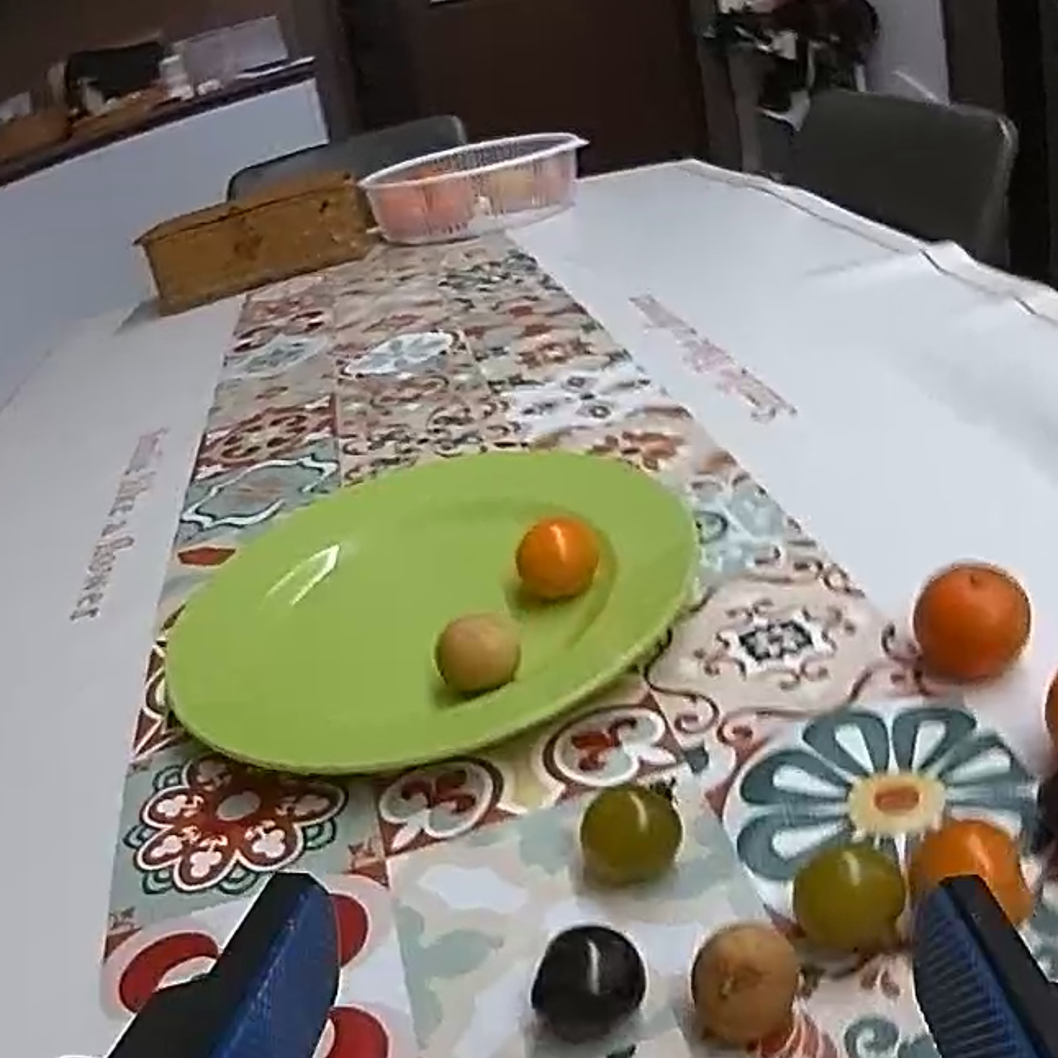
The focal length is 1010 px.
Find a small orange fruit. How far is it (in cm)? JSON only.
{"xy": [968, 619], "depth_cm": 30.9}
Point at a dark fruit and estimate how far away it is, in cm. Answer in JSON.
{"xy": [587, 990], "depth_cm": 22.7}
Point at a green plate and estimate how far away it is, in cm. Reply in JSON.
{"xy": [305, 657], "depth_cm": 38.3}
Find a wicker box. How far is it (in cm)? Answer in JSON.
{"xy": [295, 228], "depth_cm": 100.9}
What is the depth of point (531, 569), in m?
0.38
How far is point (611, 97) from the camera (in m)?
2.29
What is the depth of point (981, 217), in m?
0.71
